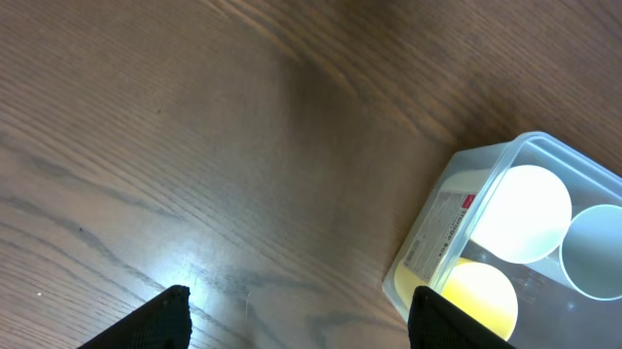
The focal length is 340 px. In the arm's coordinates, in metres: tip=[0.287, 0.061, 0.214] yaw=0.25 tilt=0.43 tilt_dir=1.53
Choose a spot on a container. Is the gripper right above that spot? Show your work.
Container: pixel (567, 329)
Where the gripper would land: (262, 211)
Offset right in the picture ≈ 0.333 m
Offset up in the picture ≈ -0.131 m
Picture right, in the arm's axes = (cos(yaw), sin(yaw)) = (cos(0.25), sin(0.25)) = (0.969, 0.247)
Picture up, in the arm's axes = (-sin(yaw), cos(yaw)) = (-0.247, 0.969)
Move = offset right × picture right + offset up × picture up = 0.333 × (0.969, 0.247) + (-0.131) × (-0.247, 0.969) = (0.355, -0.045) m
Target = tip + move = (0.287, 0.061) + (0.355, -0.045) = (0.642, 0.016) m
Distance to move = √(0.355² + (-0.045)²) = 0.358 m
Lined up (within 0.02 m)? 0.358 ≥ 0.02, so no
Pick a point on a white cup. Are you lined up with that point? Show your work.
White cup: pixel (522, 225)
Where the gripper would land: (262, 211)
Offset right in the picture ≈ 0.196 m
Offset up in the picture ≈ -0.001 m
Picture right, in the arm's axes = (cos(yaw), sin(yaw)) = (cos(0.25), sin(0.25)) = (0.969, 0.247)
Picture up, in the arm's axes = (-sin(yaw), cos(yaw)) = (-0.247, 0.969)
Move = offset right × picture right + offset up × picture up = 0.196 × (0.969, 0.247) + (-0.001) × (-0.247, 0.969) = (0.190, 0.047) m
Target = tip + move = (0.287, 0.061) + (0.190, 0.047) = (0.477, 0.108) m
Distance to move = √(0.190² + 0.047²) = 0.196 m
Lined up (within 0.02 m)? 0.196 ≥ 0.02, so no
